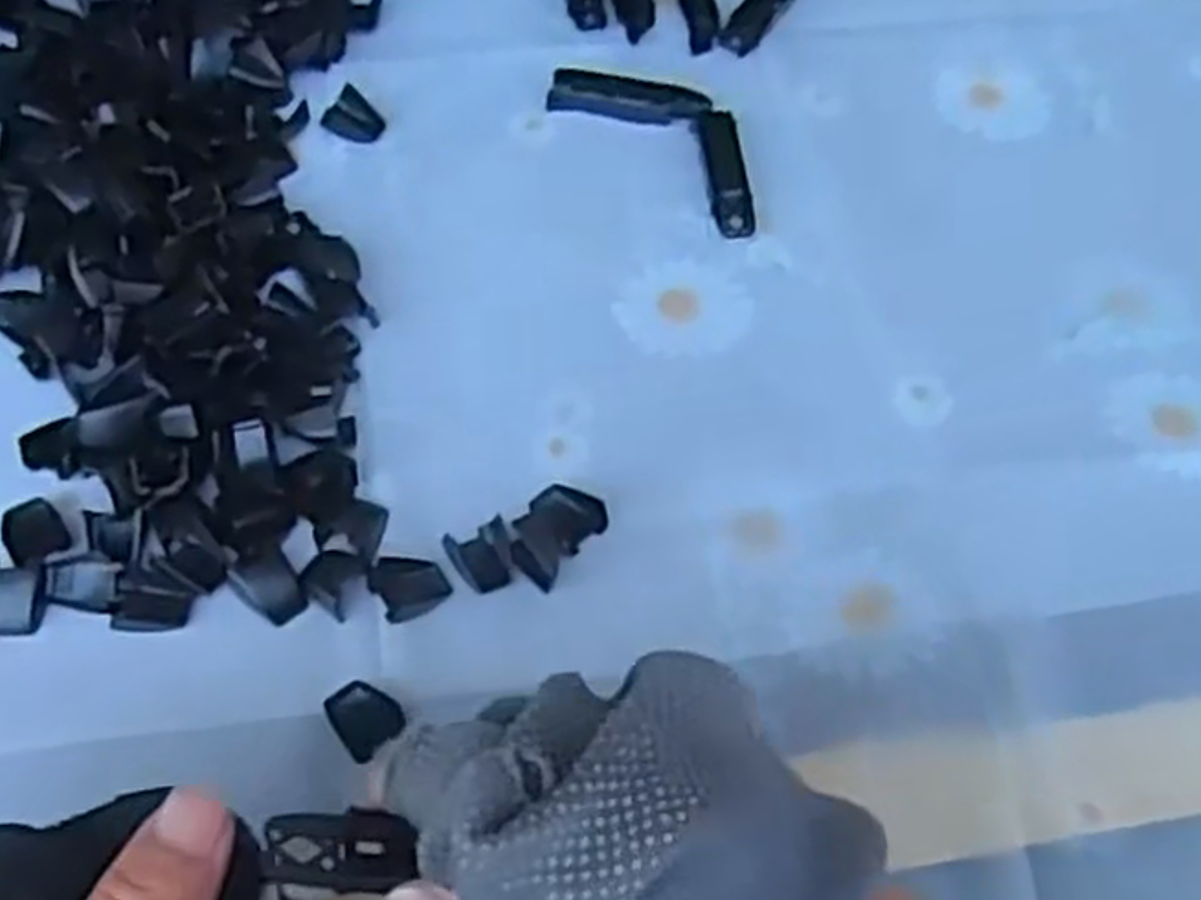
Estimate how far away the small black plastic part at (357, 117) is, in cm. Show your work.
Edges: (332, 103), (379, 140)
Physical size ≈ 2.4 cm
Size in pixels = √((379 − 332)² + (140 − 103)²) = 60 px
Focal length ≈ 1280 px
Depth = focal length × physical size / size in pixels = 1280 × 2.4 / 60 = 51.2 cm
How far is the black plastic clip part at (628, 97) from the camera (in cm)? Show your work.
Edges: (549, 87), (712, 110)
Physical size ≈ 6.7 cm
Size in pixels = √((712 − 549)² + (110 − 87)²) = 165 px
Depth = focal length × physical size / size in pixels = 1280 × 6.7 / 165 = 52.0 cm
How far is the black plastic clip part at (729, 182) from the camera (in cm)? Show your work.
Edges: (711, 108), (739, 240)
Physical size ≈ 5.2 cm
Size in pixels = √((739 − 711)² + (240 − 108)²) = 135 px
Depth = focal length × physical size / size in pixels = 1280 × 5.2 / 135 = 49.3 cm
